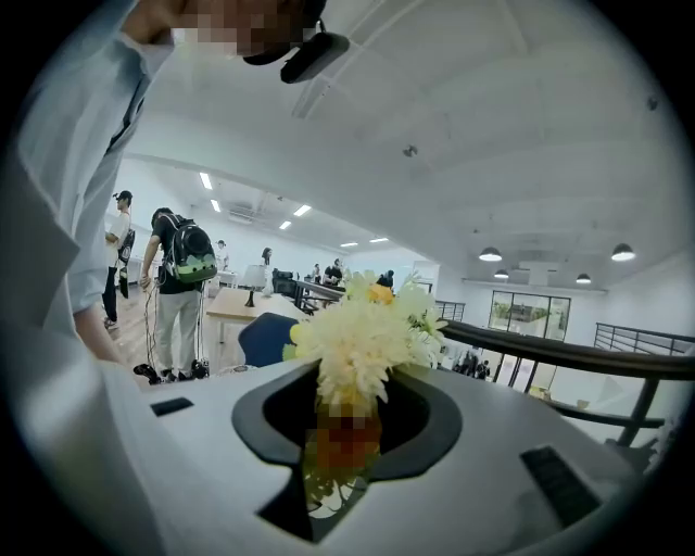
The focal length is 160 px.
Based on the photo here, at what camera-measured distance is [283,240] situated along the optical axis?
5893 mm

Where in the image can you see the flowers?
[365,339]

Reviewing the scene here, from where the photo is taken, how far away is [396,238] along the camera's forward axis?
3.165 m

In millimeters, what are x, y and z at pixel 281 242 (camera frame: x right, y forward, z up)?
(-2510, 5863, 1170)

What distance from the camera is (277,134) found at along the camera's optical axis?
5.637 ft

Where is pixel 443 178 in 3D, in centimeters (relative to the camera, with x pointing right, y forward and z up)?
(187.6, 270.3, 187.8)

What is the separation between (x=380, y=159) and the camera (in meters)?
2.595

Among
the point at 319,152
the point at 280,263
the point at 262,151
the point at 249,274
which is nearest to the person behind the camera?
the point at 249,274

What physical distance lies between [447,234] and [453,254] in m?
0.829

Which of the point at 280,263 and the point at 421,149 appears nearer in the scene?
the point at 421,149

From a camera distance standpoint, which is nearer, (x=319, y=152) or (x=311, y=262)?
(x=319, y=152)

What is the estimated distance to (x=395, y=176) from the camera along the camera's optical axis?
2.836m

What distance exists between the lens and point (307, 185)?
82.93 inches

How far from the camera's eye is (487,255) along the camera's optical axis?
2.794 meters

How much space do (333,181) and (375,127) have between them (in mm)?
1104

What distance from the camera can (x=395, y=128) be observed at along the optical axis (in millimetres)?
1961

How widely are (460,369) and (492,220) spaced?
16.865 feet

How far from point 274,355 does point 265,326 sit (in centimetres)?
19.0
